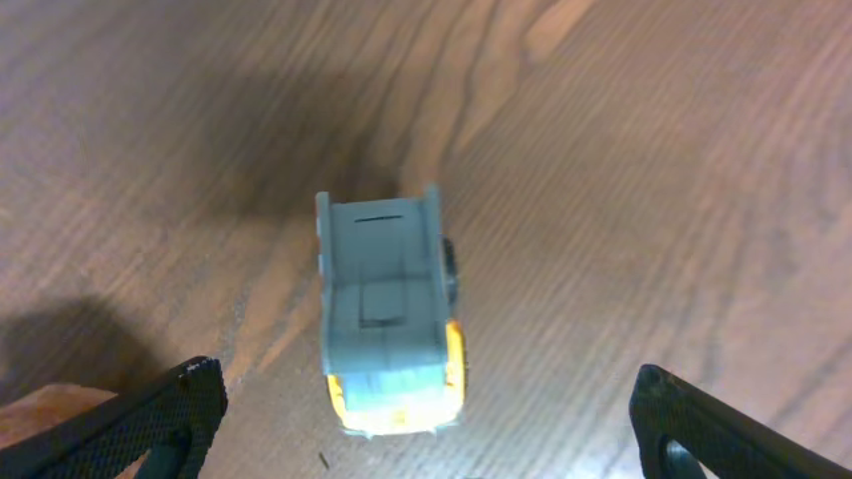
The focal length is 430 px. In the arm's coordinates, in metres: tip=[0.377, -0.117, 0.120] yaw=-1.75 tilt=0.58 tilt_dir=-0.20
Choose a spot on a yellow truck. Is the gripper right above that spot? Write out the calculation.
Yellow truck: at (393, 319)
Going straight down, the gripper lands at: (420, 362)
Gap right in the picture: about -0.010 m
Gap up in the picture: about 0.014 m
Picture right, in the arm's axes = (cos(yaw), sin(yaw)) = (cos(-1.75), sin(-1.75)) = (-0.178, -0.984)
Picture up, in the arm's axes = (-sin(yaw), cos(yaw)) = (0.984, -0.178)
Move = gap right * picture right + gap up * picture up = -0.010 * (-0.178, -0.984) + 0.014 * (0.984, -0.178) = (0.016, 0.007) m
Goal = tip + move = (0.377, -0.117) + (0.016, 0.007) = (0.393, -0.110) m
Distance to move = sqrt(0.016^2 + 0.007^2) = 0.017 m
Lined up (within 0.02 m)? 0.017 < 0.02, so yes
